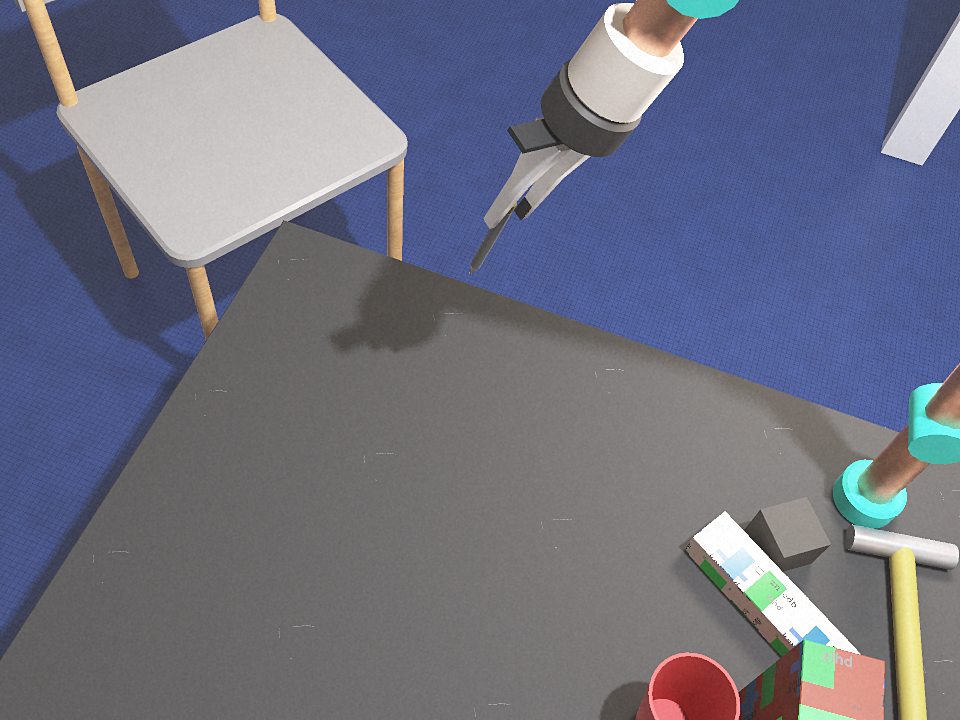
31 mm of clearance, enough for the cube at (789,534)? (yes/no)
No
